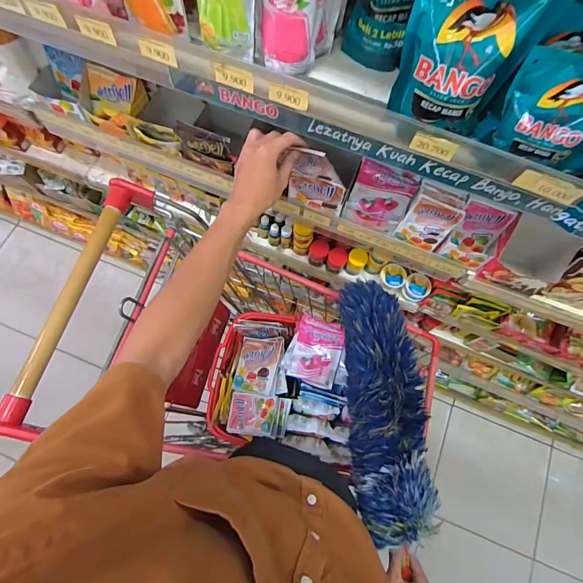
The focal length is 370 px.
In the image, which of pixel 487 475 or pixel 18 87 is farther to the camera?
pixel 487 475

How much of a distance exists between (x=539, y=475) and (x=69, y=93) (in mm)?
1921

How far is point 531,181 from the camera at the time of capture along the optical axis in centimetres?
42.6

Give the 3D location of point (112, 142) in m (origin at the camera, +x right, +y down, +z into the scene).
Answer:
(-0.338, -0.281, 0.693)

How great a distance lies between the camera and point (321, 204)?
643mm

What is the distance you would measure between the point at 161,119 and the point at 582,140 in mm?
697

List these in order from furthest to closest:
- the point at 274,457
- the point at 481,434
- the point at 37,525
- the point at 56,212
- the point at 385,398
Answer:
the point at 481,434
the point at 56,212
the point at 385,398
the point at 274,457
the point at 37,525

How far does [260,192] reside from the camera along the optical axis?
494mm

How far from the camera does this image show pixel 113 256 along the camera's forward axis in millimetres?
1355

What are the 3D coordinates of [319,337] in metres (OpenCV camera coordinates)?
(0.061, 0.097, 0.783)

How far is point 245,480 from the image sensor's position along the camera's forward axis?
1.521 ft

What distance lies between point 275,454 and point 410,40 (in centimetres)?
53.4

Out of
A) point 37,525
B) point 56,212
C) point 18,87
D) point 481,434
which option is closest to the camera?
point 37,525

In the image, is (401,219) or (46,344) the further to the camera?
(401,219)

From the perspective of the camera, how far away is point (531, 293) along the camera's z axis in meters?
0.641

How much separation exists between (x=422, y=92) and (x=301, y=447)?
66.0cm

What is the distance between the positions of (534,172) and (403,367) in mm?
329

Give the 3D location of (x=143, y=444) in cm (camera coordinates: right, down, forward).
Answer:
(-12.7, 13.2, 31.6)

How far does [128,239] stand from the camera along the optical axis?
1330 millimetres

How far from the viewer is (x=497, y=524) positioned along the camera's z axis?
1.421 metres

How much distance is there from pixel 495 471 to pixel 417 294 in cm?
110.5

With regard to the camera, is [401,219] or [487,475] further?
[487,475]

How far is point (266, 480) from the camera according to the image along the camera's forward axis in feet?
1.599
